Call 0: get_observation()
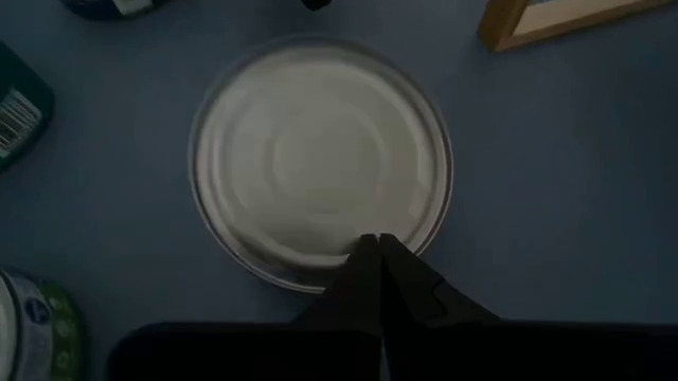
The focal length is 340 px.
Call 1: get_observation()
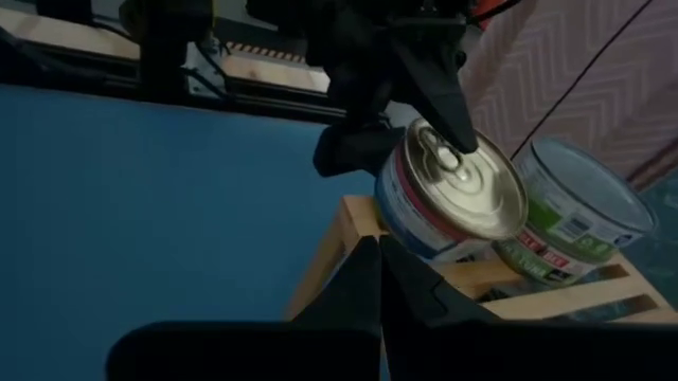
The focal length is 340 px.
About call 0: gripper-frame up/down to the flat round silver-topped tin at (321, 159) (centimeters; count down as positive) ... -2
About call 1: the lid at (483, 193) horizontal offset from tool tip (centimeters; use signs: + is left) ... -7
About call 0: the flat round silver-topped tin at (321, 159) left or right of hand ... left
